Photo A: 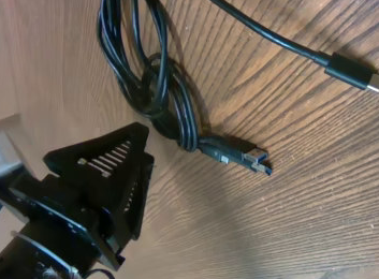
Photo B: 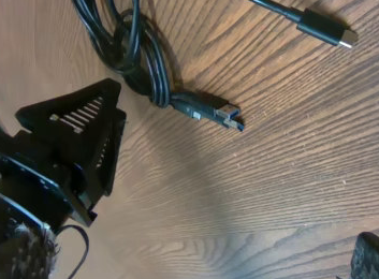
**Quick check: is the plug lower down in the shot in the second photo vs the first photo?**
no

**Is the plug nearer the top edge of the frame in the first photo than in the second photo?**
no

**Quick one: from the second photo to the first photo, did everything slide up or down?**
down

